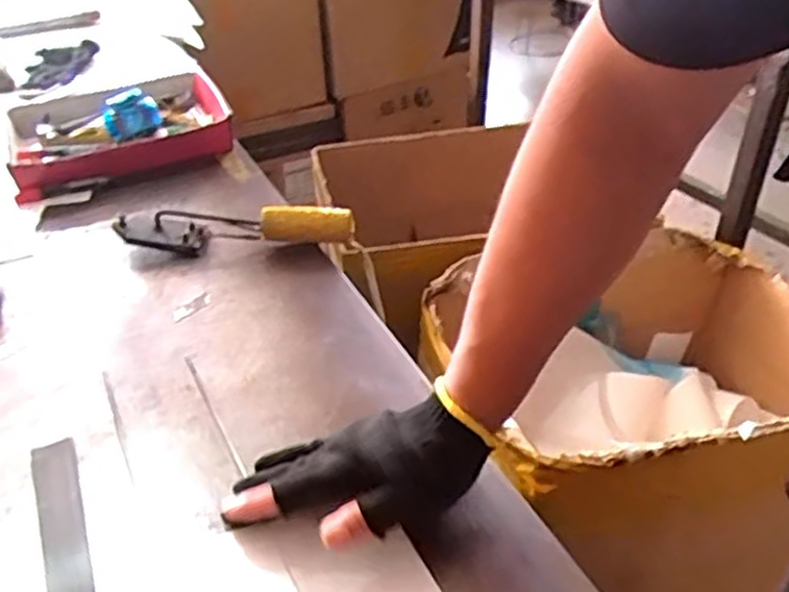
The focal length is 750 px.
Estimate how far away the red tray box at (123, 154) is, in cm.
112.2
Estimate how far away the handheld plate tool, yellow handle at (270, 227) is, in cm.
84.5
